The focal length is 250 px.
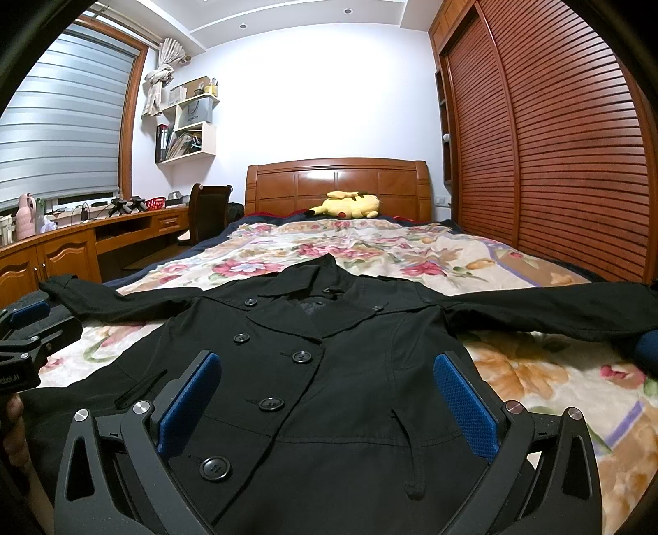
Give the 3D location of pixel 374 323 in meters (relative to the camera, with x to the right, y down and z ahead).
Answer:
(0.052, 0.046, 0.298)

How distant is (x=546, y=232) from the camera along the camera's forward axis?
27.77 inches

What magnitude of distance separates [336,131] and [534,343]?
2.209 m

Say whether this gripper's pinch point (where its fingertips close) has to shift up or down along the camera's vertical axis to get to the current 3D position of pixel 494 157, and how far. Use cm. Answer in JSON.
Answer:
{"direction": "up", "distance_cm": 68.8}

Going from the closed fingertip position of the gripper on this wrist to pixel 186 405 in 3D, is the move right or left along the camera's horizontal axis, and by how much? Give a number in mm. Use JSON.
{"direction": "left", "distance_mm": 53}

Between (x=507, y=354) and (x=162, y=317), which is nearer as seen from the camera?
(x=507, y=354)

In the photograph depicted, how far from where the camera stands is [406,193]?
77.76 inches

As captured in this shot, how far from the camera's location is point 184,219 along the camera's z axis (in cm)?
181.4

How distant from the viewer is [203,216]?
134.7 centimetres

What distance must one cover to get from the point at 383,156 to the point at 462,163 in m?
0.777

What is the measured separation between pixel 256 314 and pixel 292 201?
1872 mm

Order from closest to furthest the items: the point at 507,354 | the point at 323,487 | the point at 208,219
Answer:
the point at 323,487, the point at 507,354, the point at 208,219

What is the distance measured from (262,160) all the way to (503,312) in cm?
227.3

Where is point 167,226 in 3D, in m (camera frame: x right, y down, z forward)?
(-1.212, -0.436, 1.603)

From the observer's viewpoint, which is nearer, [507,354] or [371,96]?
[507,354]

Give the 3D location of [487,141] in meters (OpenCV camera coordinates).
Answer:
(0.848, -0.771, 1.026)

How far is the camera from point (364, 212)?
67.30 inches

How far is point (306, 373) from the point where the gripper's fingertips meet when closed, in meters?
0.103

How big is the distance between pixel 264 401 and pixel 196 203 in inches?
52.43

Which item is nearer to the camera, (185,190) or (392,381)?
(392,381)

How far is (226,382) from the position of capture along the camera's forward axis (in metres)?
0.204

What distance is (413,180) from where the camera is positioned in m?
1.959

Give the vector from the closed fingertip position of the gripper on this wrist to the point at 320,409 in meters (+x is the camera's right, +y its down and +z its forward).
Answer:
(-0.008, 0.057, 0.047)

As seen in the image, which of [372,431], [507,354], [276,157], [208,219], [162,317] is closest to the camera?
[372,431]

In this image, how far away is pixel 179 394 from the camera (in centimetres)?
7.3

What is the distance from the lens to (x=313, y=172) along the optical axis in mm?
2005

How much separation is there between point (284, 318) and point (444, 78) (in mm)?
1982
